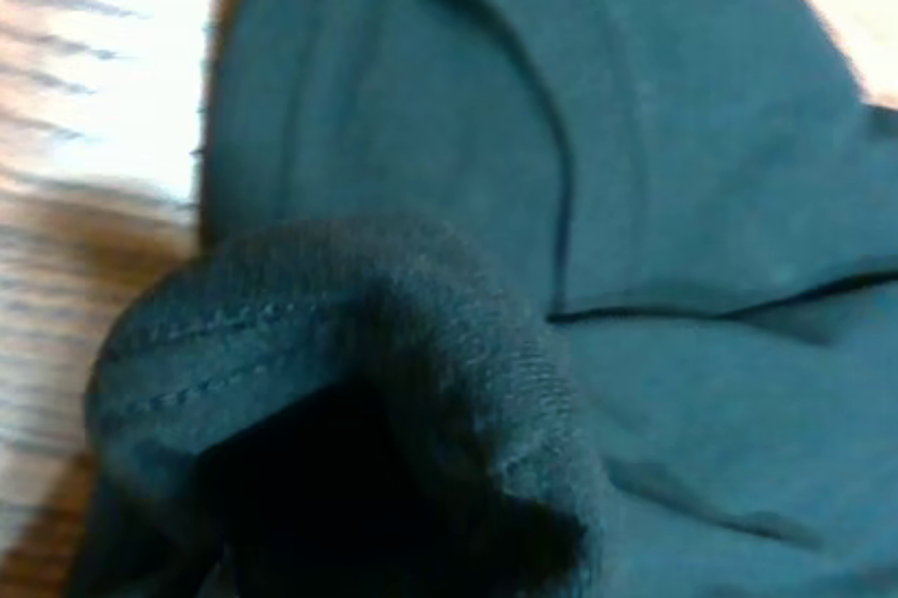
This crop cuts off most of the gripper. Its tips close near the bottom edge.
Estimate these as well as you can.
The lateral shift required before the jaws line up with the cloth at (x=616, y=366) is 6.5 cm to the right.
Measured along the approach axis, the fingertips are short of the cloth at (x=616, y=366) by 8.9 cm.
